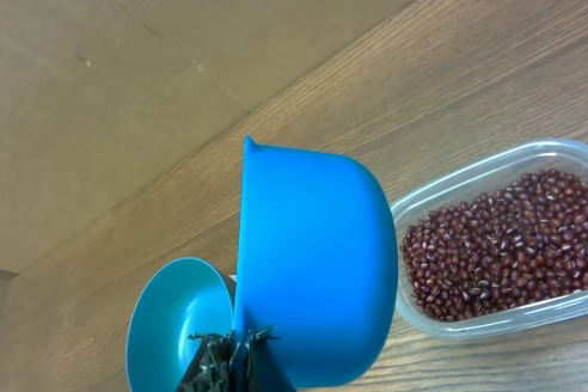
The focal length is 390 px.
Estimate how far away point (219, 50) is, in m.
0.507
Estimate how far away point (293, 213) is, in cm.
9.7
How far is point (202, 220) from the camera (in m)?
0.590
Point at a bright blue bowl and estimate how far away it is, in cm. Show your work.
Position in the image: (316, 238)
Edges: (237, 260), (397, 269)
Apparent span = √((397 - 237)² + (269 - 260)²) = 160 px
Real span ≈ 4.1 cm
Distance = focal length × real span / apparent span = 390 × 4.1 / 160 = 10.0 cm
